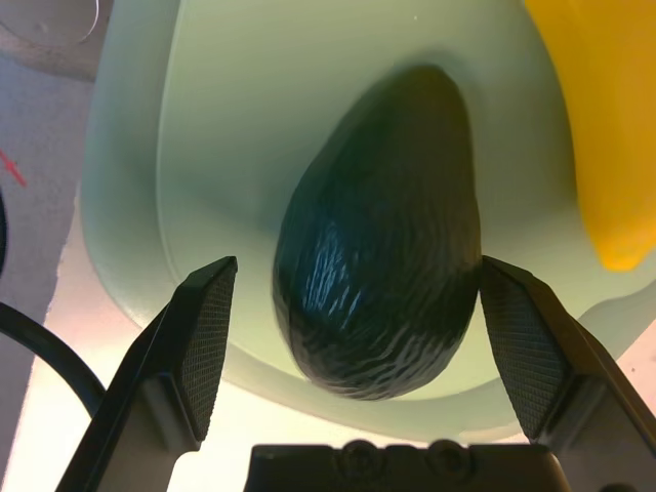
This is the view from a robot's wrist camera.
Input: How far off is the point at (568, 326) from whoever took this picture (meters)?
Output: ~0.087 meters
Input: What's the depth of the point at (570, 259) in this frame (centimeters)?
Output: ~14.3 centimeters
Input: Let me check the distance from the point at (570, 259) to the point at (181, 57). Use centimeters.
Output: ~14.5 centimeters
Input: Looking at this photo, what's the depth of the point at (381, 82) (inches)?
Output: ~4.7 inches
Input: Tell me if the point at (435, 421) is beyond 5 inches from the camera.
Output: yes
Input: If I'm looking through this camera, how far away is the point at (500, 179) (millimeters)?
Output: ~137 millimeters
